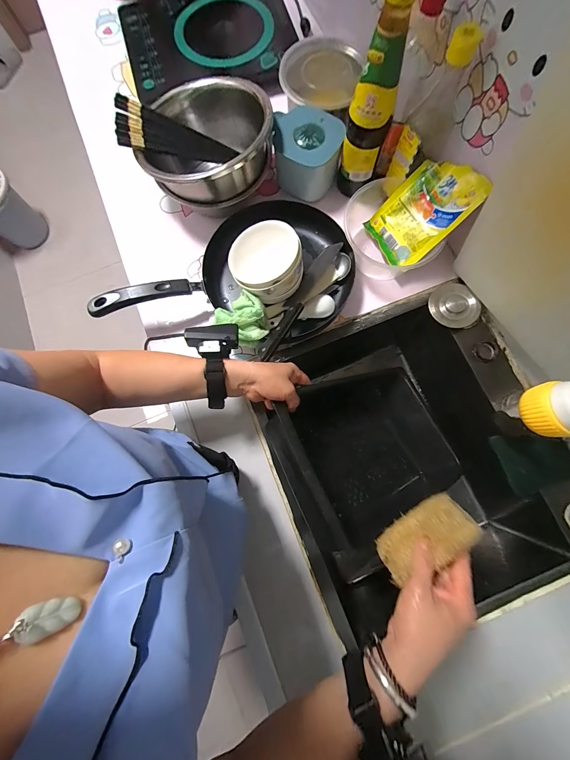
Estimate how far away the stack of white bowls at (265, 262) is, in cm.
48.9
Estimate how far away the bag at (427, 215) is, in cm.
49.0
